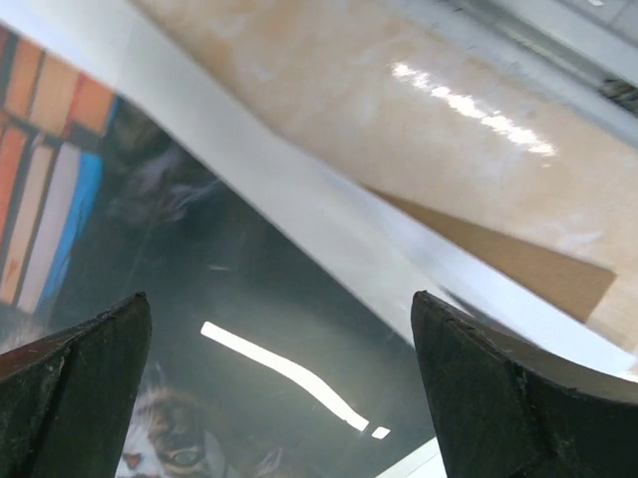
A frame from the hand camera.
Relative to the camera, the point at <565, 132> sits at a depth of 6 inches.
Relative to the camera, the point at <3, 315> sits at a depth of 7 inches.
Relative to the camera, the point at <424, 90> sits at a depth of 6 inches.
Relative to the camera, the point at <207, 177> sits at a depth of 6 inches.
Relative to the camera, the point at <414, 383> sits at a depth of 7 inches.
